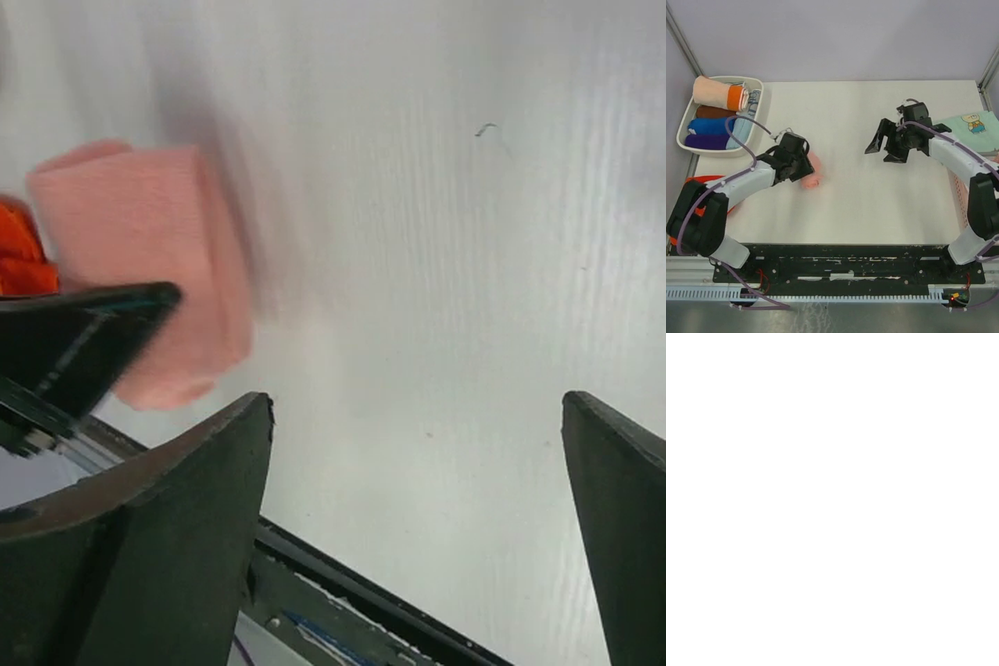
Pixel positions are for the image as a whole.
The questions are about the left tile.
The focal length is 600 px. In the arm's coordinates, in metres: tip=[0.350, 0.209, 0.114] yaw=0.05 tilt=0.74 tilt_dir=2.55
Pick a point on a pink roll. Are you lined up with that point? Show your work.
Pink roll: at (149, 265)
Going straight down, the gripper lands at: (582, 275)
Offset right in the image ~ -0.196 m
Offset up in the image ~ -0.022 m
Image right, in the arm's axes = (cos(yaw), sin(yaw)) = (cos(0.05), sin(0.05)) = (0.999, 0.050)
Image up, in the arm's axes = (-sin(yaw), cos(yaw)) = (-0.050, 0.999)
Move = offset right * image right + offset up * image up = -0.196 * (0.999, 0.050) + (-0.022) * (-0.050, 0.999) = (-0.195, -0.032) m
Goal = tip + move = (0.350, 0.209) + (-0.195, -0.032) = (0.155, 0.177) m
Length of the move = sqrt((-0.195)**2 + (-0.032)**2) = 0.198 m
Lined up (within 0.02 m)? 0.198 >= 0.02, so no
